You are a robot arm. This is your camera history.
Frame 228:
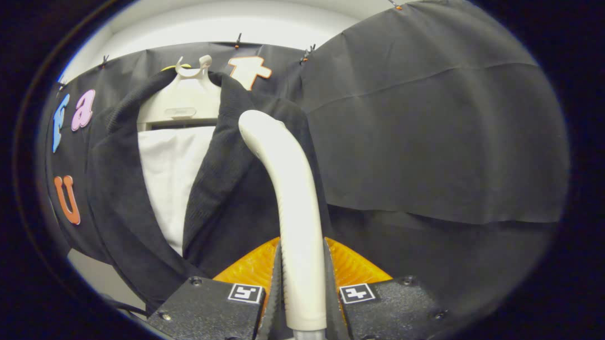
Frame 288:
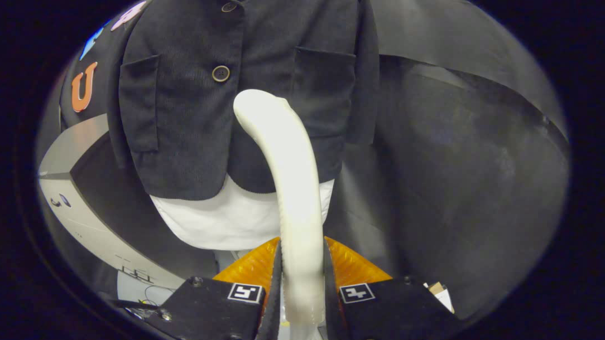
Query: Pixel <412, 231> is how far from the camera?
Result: 370 millimetres
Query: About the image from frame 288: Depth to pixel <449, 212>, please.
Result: 277 millimetres
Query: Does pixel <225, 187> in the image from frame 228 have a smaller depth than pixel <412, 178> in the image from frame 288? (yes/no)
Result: Yes
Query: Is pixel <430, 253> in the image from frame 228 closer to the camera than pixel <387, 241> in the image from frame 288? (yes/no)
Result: Yes
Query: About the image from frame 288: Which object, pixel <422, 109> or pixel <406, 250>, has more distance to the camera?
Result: Pixel <406, 250>
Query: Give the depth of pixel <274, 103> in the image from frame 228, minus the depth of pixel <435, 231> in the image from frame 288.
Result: -59 millimetres
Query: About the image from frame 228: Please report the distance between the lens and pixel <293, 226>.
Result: 108 millimetres
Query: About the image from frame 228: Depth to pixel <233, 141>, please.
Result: 192 millimetres
